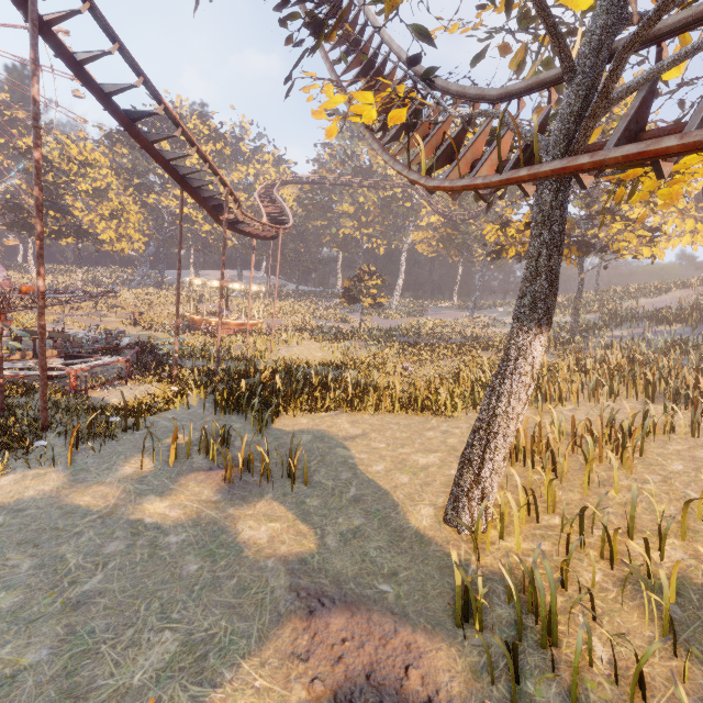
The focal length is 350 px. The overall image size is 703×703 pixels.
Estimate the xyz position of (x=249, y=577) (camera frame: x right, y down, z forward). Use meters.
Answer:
(-1.66, 3.69, 5.75)

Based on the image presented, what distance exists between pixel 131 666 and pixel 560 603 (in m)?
5.76

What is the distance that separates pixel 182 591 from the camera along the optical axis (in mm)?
5367

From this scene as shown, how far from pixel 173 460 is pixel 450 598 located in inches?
276

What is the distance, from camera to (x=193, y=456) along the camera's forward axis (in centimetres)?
952

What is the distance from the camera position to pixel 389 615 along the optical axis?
5102mm

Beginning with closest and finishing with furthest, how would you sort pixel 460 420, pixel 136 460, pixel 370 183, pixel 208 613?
1. pixel 208 613
2. pixel 136 460
3. pixel 460 420
4. pixel 370 183

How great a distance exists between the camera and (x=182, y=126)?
12.3 meters

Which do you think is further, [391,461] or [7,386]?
[7,386]

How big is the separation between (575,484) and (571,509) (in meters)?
1.06

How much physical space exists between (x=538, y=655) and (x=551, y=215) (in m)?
6.16

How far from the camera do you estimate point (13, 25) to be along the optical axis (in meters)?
44.7

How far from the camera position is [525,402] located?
6.02m

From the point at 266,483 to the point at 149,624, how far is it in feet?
12.9

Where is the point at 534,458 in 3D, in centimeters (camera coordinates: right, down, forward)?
(492, 288, 946)

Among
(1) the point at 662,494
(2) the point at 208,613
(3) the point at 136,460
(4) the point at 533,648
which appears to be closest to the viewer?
(4) the point at 533,648

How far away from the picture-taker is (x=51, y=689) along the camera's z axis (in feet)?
12.9

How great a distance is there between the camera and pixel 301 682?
4211 mm

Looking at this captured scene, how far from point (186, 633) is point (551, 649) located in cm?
461

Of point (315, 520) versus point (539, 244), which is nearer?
point (539, 244)

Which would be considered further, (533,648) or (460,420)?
(460,420)

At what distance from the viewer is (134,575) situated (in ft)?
18.3

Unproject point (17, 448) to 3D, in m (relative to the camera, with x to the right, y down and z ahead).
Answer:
(-8.02, 2.33, 8.43)
